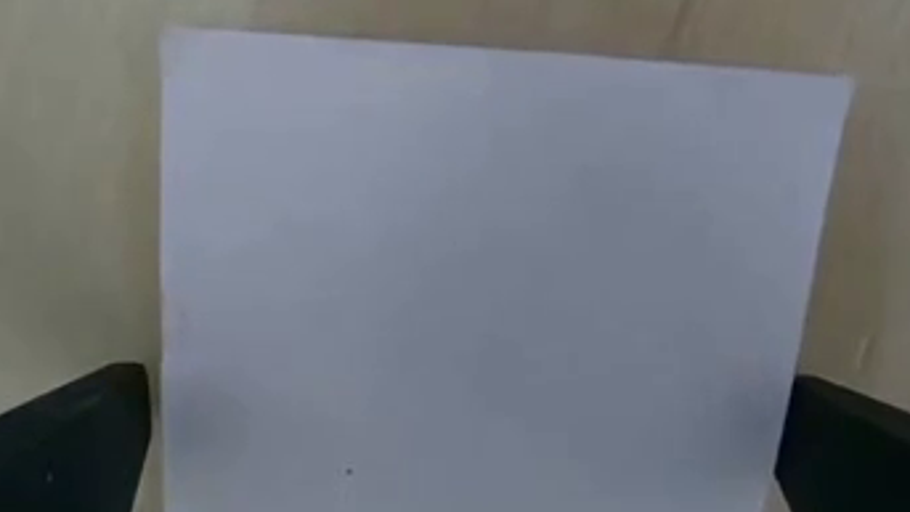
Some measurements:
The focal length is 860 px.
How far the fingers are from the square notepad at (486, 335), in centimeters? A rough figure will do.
1
